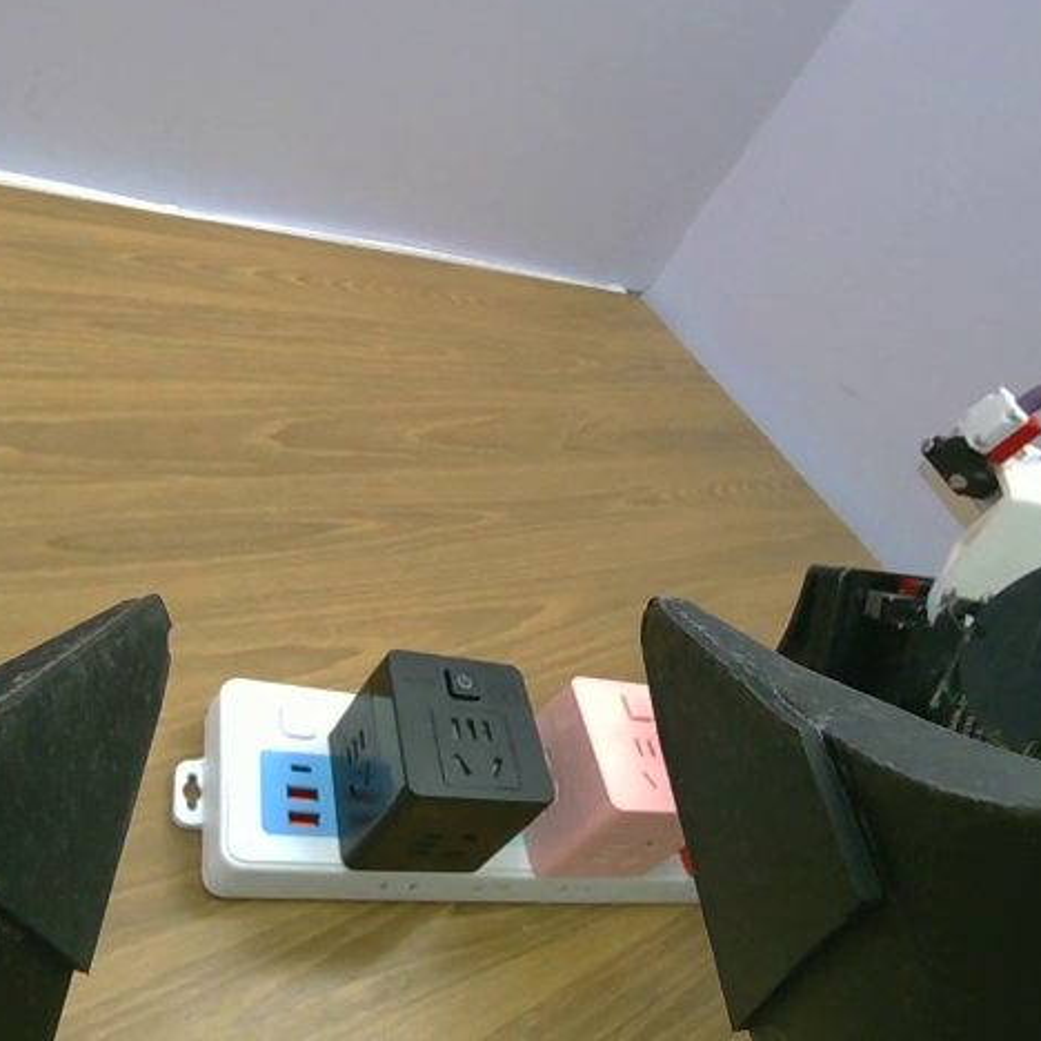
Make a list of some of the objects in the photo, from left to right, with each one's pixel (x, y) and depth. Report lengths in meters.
1. black cube block: [439, 759]; 0.295 m
2. pink cube block: [612, 813]; 0.317 m

